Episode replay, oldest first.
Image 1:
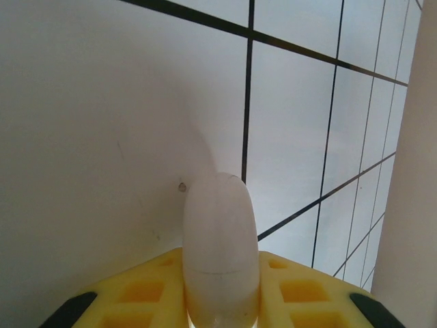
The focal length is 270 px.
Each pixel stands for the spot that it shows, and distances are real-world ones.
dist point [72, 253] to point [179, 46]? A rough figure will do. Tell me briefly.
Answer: Somewhere around 3 inches.
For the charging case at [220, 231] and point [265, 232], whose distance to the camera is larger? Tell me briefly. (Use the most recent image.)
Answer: Point [265, 232] is further away.
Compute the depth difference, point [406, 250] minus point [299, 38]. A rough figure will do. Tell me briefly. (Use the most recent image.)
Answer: About 14 inches.
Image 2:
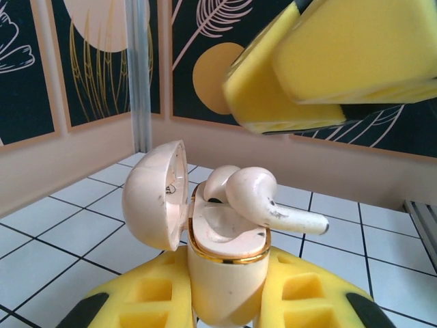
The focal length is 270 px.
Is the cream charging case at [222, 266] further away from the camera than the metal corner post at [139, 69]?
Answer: no
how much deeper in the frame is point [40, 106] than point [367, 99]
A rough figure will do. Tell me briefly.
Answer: by 18 inches
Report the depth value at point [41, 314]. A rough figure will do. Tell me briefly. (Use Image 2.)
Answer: Close to 12 inches.
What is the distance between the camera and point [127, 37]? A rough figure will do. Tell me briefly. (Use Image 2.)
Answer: About 29 inches.
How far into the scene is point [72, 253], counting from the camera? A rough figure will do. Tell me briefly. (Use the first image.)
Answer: Approximately 3 inches.
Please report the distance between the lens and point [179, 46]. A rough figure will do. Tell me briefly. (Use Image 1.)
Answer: The depth is 3 inches.
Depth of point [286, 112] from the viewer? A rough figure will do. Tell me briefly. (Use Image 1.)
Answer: It's 6 inches away.
